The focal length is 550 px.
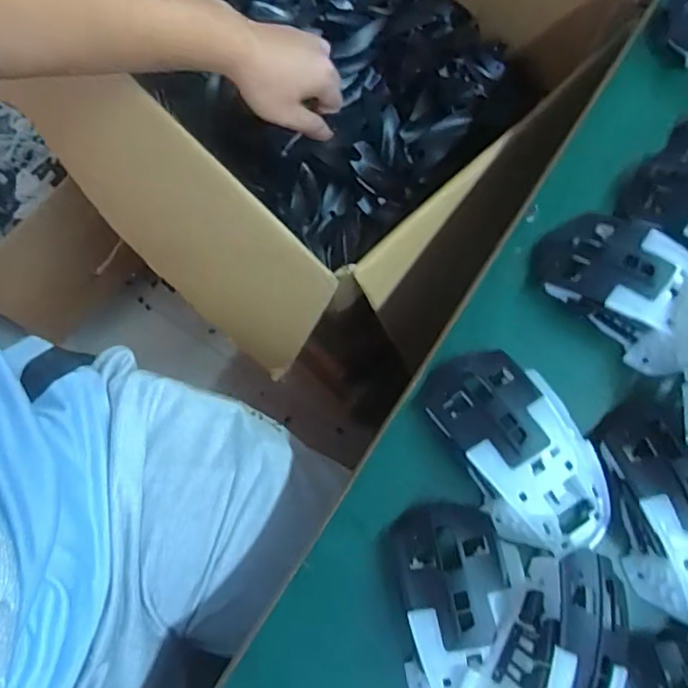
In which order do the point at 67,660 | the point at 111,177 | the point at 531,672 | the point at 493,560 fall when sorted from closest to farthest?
the point at 531,672, the point at 493,560, the point at 67,660, the point at 111,177

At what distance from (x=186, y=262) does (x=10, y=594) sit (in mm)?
351

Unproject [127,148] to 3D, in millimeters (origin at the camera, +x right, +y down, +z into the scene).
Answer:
(-206, -186, 521)

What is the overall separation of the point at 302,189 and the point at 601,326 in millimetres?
403

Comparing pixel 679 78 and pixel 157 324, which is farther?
pixel 157 324

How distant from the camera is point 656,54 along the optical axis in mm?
363

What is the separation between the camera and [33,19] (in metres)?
0.338

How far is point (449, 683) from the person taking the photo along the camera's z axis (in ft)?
0.860

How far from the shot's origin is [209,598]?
390 mm

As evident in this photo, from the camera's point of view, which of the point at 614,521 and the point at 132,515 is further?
the point at 132,515

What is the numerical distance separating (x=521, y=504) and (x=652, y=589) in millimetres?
85

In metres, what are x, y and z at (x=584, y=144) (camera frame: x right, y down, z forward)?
(0.156, -0.130, 0.355)

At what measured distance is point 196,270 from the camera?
0.563 m

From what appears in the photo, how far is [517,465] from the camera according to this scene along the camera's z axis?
277 millimetres

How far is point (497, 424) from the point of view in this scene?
28.3 centimetres

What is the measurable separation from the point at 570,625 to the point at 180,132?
1.466 ft

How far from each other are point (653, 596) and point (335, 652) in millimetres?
172

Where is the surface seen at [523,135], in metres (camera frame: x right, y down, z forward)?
(0.155, -0.180, 0.472)

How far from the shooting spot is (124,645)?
0.374 metres

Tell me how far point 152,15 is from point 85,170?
0.243 meters

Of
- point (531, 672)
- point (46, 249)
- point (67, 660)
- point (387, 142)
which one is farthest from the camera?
point (46, 249)

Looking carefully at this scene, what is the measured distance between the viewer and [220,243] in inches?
20.48

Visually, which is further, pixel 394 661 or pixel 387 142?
pixel 387 142
